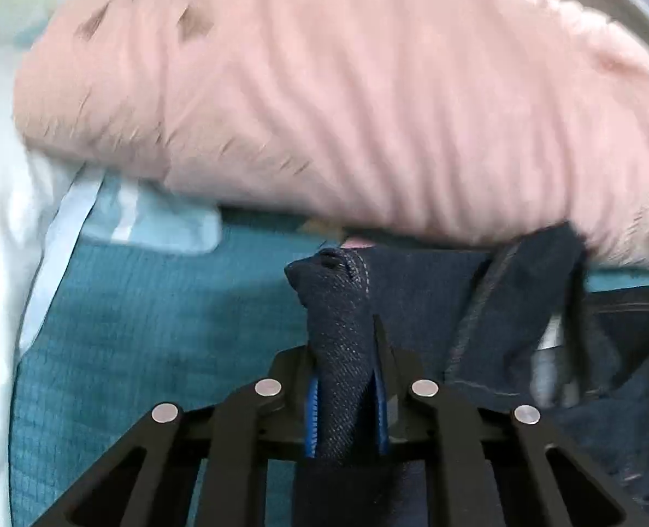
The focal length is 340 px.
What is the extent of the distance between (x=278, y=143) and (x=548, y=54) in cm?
19.2

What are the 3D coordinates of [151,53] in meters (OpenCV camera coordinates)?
(-0.080, -0.092, 0.115)

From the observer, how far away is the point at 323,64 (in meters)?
0.13

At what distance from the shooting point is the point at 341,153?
14.3 centimetres

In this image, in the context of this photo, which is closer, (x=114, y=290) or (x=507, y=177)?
(x=507, y=177)

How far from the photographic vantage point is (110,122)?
0.410 ft

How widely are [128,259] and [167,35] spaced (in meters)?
0.16

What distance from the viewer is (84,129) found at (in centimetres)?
12.5

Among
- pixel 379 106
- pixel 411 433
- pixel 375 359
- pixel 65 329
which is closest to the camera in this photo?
pixel 411 433

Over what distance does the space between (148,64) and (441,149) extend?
143mm

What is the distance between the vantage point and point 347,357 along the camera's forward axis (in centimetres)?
9.2

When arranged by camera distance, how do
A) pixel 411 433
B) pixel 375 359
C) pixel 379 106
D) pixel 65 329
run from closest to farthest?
1. pixel 411 433
2. pixel 375 359
3. pixel 379 106
4. pixel 65 329

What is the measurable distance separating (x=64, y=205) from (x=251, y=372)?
18.0 centimetres

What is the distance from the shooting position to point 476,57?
0.14m

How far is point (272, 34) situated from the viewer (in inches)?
4.88

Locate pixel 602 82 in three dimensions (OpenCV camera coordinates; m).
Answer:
(0.220, -0.140, 0.167)

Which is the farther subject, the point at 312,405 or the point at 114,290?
the point at 114,290

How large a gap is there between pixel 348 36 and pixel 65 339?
0.25 meters

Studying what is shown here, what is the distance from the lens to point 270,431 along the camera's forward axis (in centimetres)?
6.9

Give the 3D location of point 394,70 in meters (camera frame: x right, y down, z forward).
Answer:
(0.031, -0.089, 0.134)

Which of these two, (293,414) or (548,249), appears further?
(548,249)

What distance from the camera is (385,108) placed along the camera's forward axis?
137 millimetres

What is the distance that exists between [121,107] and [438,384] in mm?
164
